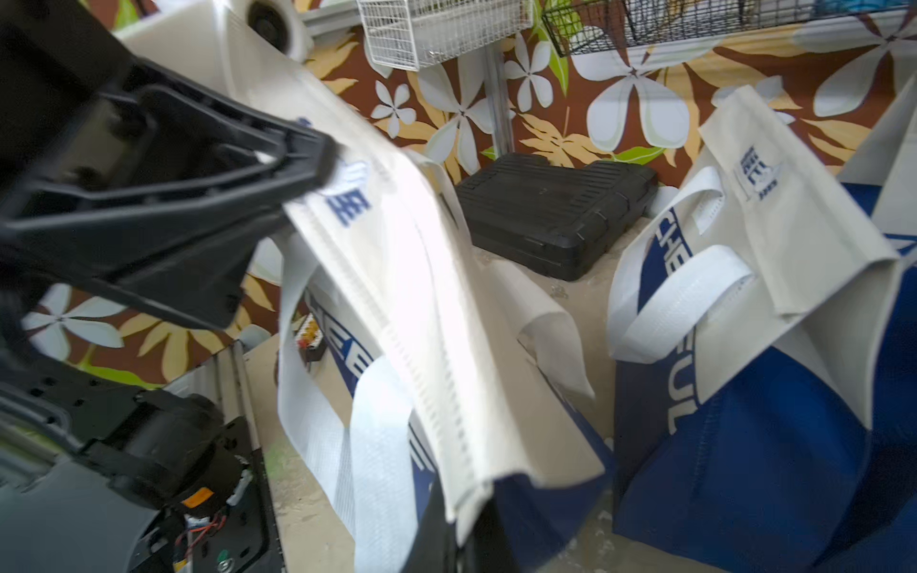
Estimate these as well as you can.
What is the fingertip distance to the white handle strap at pixel (645, 335)?
A: 0.227 m B: 0.154 m C: 0.072 m D: 0.105 m
B
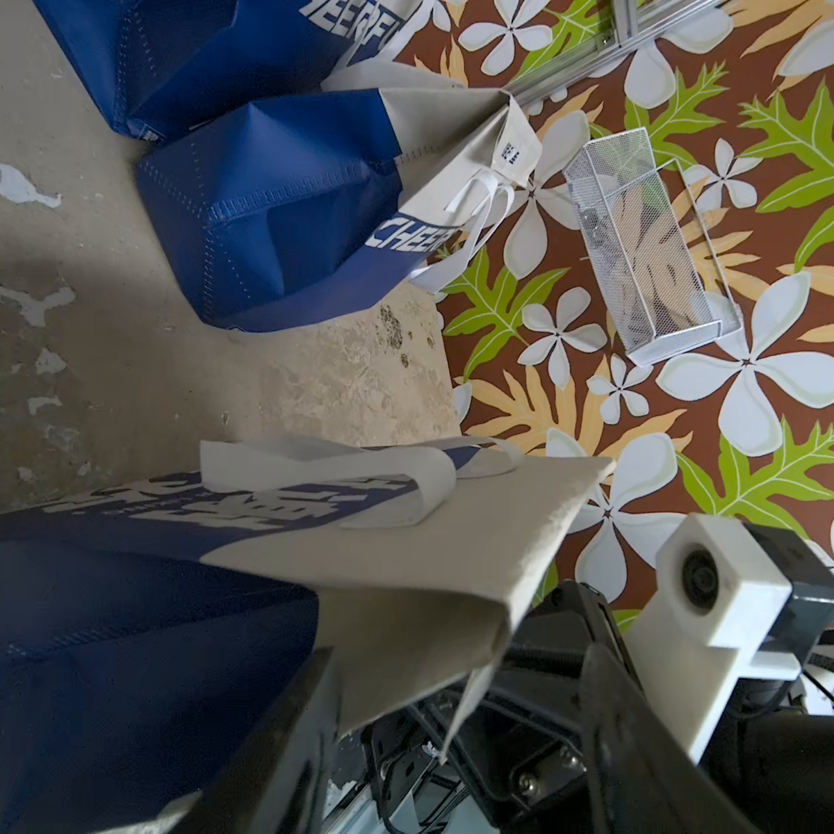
What is the fingertip distance to the bag at pixel (311, 195)?
A: 0.309 m B: 0.142 m
A
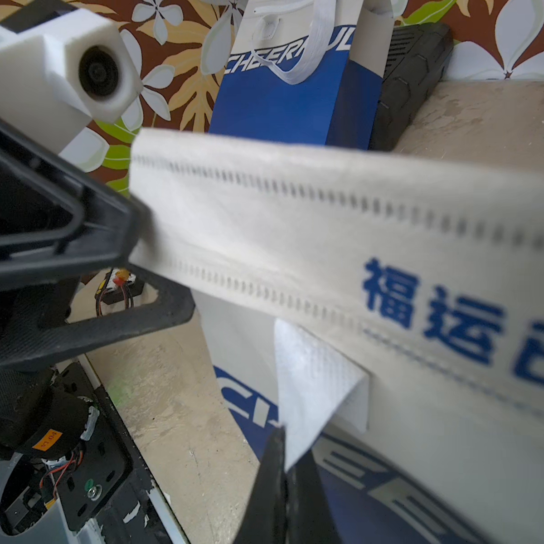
What is the fingertip distance to the white handle strap at pixel (295, 76)?
A: 0.126 m B: 0.213 m C: 0.360 m D: 0.075 m
C
